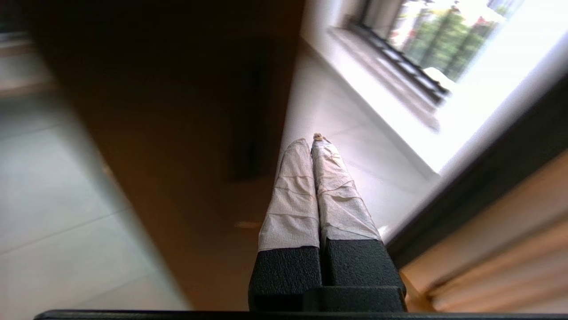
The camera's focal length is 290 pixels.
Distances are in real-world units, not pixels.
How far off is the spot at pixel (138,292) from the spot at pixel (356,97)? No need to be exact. 1.5 meters
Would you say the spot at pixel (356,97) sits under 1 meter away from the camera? No
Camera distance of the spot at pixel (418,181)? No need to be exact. 1.5 meters
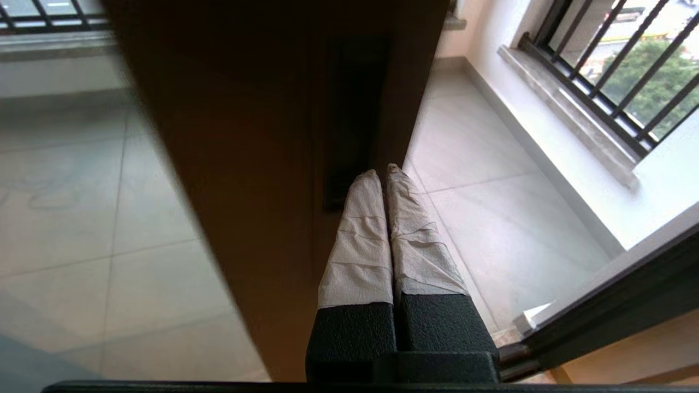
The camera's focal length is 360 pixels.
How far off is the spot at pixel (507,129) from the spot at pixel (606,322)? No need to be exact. 1.2 meters
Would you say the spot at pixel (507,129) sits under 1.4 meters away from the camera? No
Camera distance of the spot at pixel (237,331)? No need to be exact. 1.1 meters
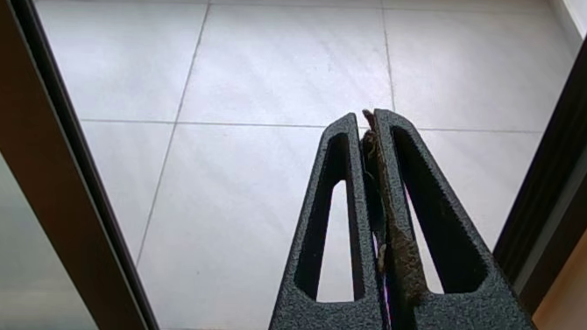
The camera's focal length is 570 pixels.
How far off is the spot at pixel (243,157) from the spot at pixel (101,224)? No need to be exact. 0.7 meters
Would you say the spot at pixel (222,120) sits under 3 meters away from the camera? Yes
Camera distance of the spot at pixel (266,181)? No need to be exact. 1.4 meters
